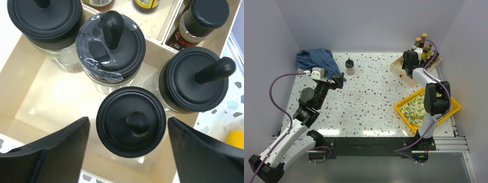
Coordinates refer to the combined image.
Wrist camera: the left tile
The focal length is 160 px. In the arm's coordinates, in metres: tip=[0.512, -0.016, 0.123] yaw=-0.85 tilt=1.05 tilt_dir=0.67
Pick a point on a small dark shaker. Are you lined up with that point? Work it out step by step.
Small dark shaker: at (202, 18)
Spot straight below the gripper: (127, 120)
Gap right in the picture ≈ 0.073 m
Gap up in the picture ≈ 0.102 m
Picture right, in the arm's axes = (cos(yaw), sin(yaw)) = (cos(-0.85), sin(-0.85)) = (0.660, -0.751)
Picture up, in the arm's axes = (-sin(yaw), cos(yaw)) = (0.751, 0.660)
Move = gap right · picture right + gap up · picture up = 0.073 · (0.660, -0.751) + 0.102 · (0.751, 0.660) = (0.125, 0.012) m
Goal = tip + move = (0.512, -0.016) + (0.125, 0.012) = (0.637, -0.004) m
Distance to move = √(0.125² + 0.012²) = 0.126 m
Lined up (within 0.02 m)? 0.126 ≥ 0.02, so no
